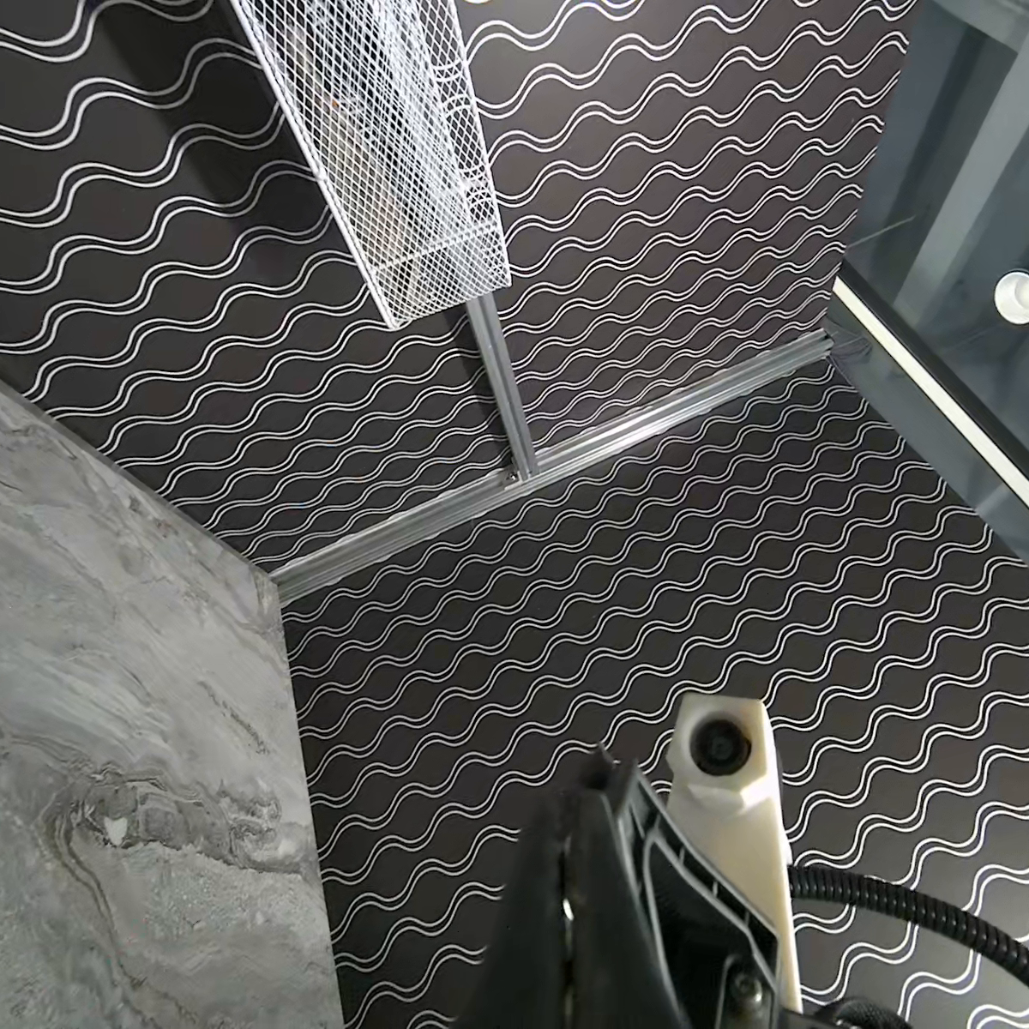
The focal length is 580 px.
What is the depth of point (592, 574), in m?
0.825
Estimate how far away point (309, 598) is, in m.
0.865
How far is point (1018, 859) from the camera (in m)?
0.601
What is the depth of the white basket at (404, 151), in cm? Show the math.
Actual size: about 12.3 cm
Edge pixels: (311, 169), (474, 95)
Apparent size = sqrt((474 - 311)^2 + (169 - 95)^2) = 179 px
Depth = focal length * actual size / apparent size = 580 * 12.3 / 179 = 39.9 cm
